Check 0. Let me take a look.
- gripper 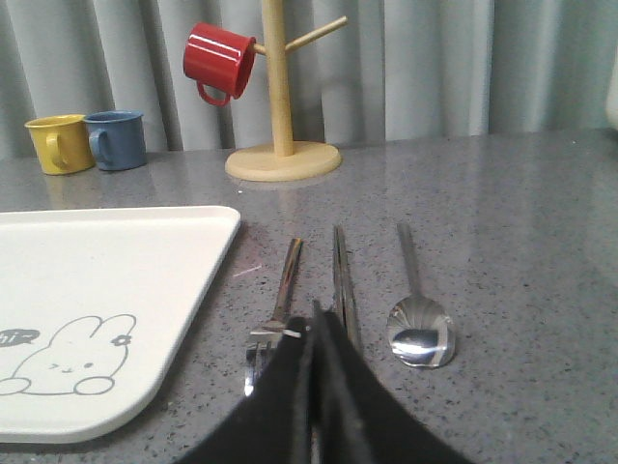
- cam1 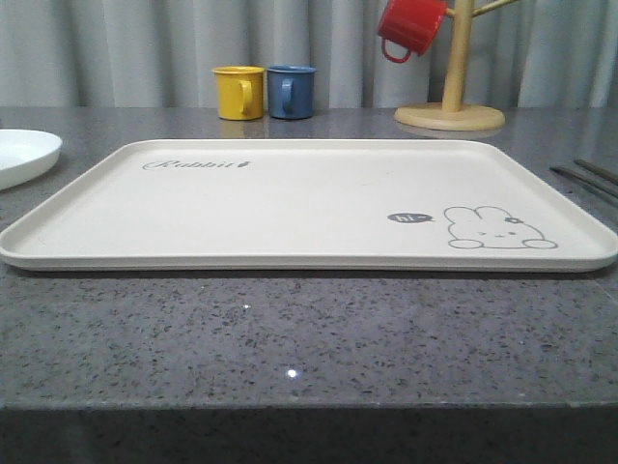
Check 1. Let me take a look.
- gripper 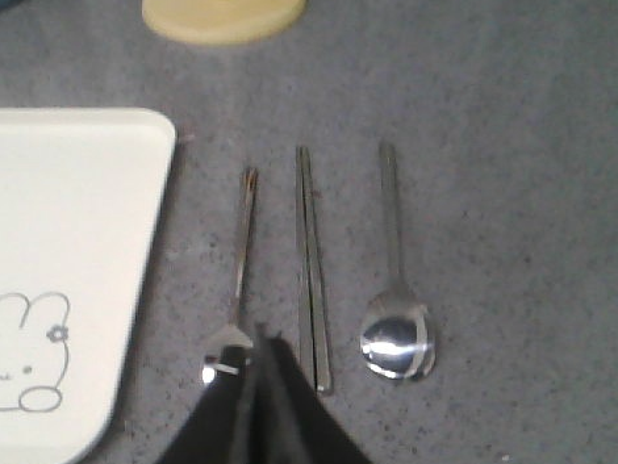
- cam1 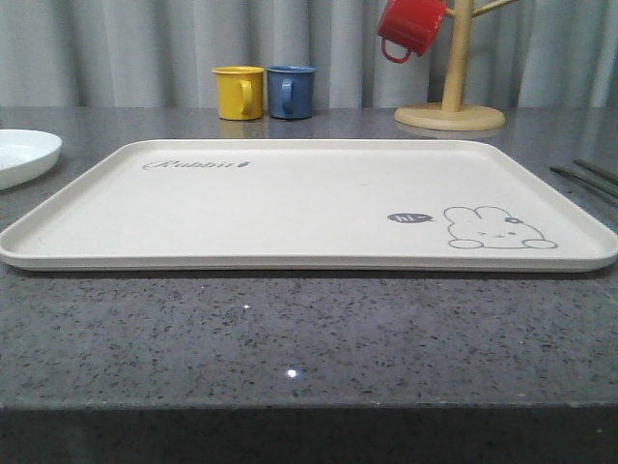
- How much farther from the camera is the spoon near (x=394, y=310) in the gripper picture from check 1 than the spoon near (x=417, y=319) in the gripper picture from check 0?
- 2.2 inches
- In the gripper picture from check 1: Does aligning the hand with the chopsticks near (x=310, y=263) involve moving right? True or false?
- true
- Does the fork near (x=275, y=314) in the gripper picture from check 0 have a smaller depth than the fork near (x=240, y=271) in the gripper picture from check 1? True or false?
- true
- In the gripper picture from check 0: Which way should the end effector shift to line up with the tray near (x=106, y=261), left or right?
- left
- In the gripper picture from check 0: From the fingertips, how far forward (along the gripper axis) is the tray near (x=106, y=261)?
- 9.7 inches
